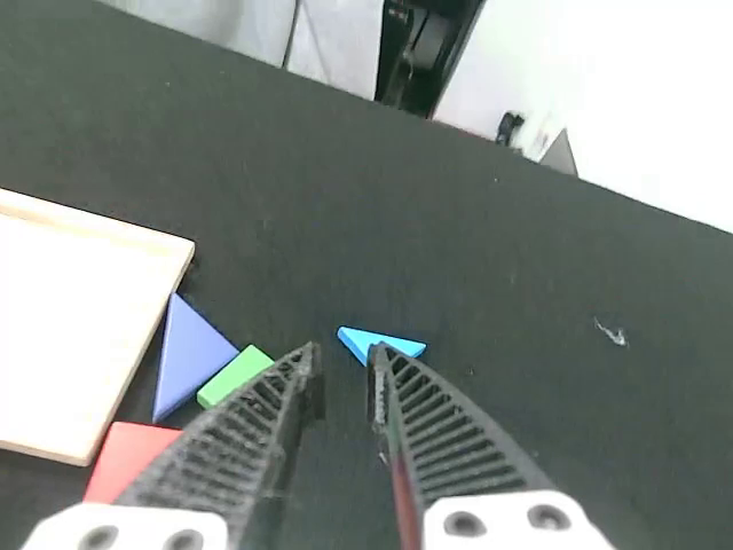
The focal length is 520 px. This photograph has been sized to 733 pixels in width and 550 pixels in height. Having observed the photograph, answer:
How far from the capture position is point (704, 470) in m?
0.278

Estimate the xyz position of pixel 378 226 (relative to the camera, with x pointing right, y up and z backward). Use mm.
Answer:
(11, 25, -321)

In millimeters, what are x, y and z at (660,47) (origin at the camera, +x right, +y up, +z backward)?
(392, 287, -681)

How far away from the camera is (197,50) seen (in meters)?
0.381

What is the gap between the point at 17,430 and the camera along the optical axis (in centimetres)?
19.9

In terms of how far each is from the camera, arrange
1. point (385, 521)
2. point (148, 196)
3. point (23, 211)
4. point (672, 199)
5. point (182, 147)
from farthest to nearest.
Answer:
point (672, 199)
point (182, 147)
point (148, 196)
point (23, 211)
point (385, 521)

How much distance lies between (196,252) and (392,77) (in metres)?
0.717

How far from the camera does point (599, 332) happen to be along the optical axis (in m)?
0.318

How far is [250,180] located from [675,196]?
26.41 inches

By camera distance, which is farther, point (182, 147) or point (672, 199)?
point (672, 199)

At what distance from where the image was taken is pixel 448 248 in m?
0.327

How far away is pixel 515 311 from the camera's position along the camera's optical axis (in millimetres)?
310

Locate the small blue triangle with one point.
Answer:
(381, 343)

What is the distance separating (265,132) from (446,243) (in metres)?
0.141

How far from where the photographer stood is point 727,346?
1.126 ft

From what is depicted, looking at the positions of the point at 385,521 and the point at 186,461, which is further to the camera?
the point at 385,521

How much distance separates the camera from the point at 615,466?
26.5 centimetres
